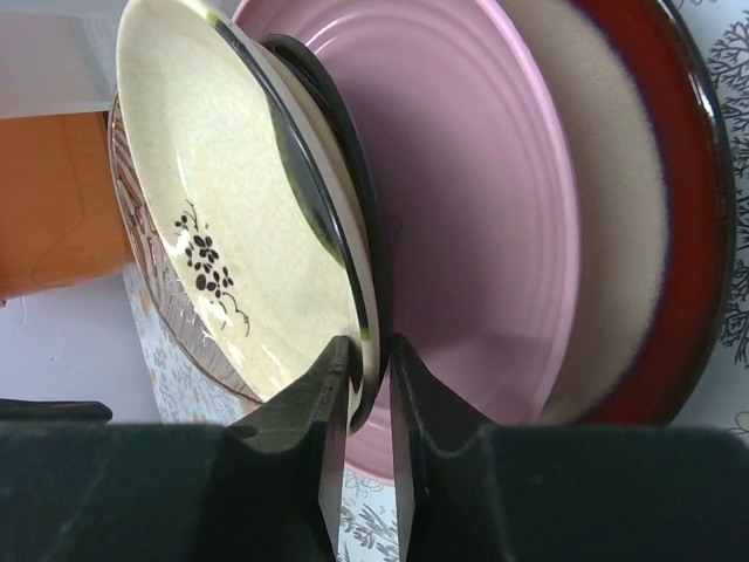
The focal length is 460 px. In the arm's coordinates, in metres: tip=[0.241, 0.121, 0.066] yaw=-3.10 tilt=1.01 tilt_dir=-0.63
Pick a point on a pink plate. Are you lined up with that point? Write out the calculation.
Pink plate: pixel (438, 79)
Going straight down, the gripper lands at: (453, 316)
Gap right in the image ≈ -0.012 m
Gap up in the image ≈ 0.083 m
Image right, in the arm's axes = (cos(yaw), sin(yaw)) = (cos(-3.10), sin(-3.10)) = (-0.999, -0.042)
Image up, in the arm's axes = (-sin(yaw), cos(yaw)) = (0.042, -0.999)
Move = gap right × image right + gap up × image up = -0.012 × (-0.999, -0.042) + 0.083 × (0.042, -0.999) = (0.015, -0.082) m
Goal = tip + move = (0.241, 0.121) + (0.015, -0.082) = (0.256, 0.039) m
Length of the move = √(0.015² + (-0.082)²) = 0.083 m
Lined up (within 0.02 m)? 0.083 ≥ 0.02, so no
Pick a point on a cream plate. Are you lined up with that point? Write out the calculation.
Cream plate: pixel (246, 193)
Going straight down, the gripper lands at: (453, 316)
Gap right in the image ≈ -0.066 m
Gap up in the image ≈ 0.043 m
Image right, in the arm's axes = (cos(yaw), sin(yaw)) = (cos(-3.10), sin(-3.10)) = (-0.999, -0.042)
Image up, in the arm's axes = (-sin(yaw), cos(yaw)) = (0.042, -0.999)
Move = gap right × image right + gap up × image up = -0.066 × (-0.999, -0.042) + 0.043 × (0.042, -0.999) = (0.068, -0.040) m
Goal = tip + move = (0.241, 0.121) + (0.068, -0.040) = (0.309, 0.081) m
Length of the move = √(0.068² + (-0.040)²) = 0.079 m
Lined up (within 0.02 m)? 0.079 ≥ 0.02, so no
